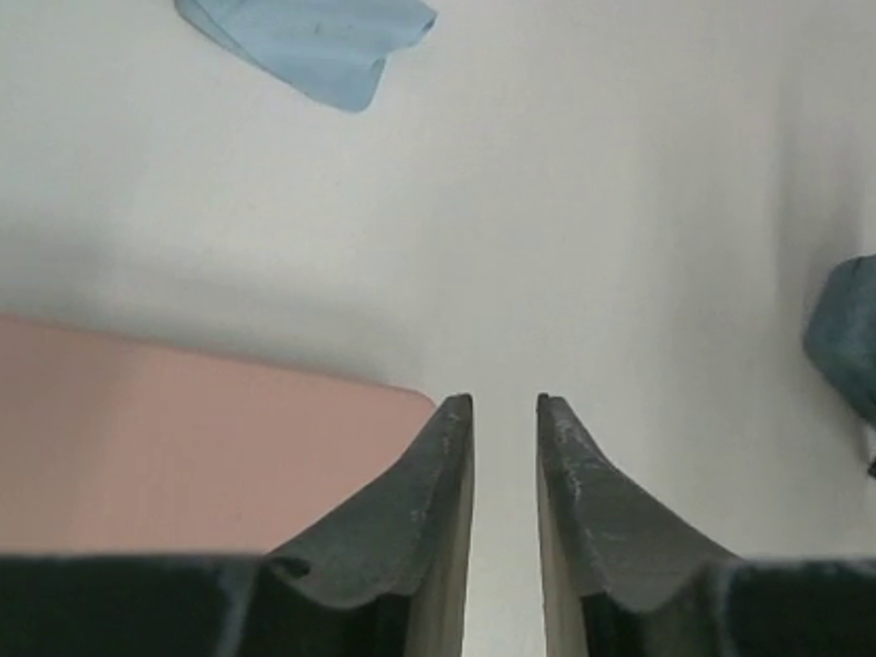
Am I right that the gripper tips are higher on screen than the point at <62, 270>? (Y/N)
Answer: N
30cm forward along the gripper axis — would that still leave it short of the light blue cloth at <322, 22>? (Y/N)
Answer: N
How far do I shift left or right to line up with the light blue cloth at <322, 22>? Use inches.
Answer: left by 2.7in
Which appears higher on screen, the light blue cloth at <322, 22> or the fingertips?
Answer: the light blue cloth at <322, 22>
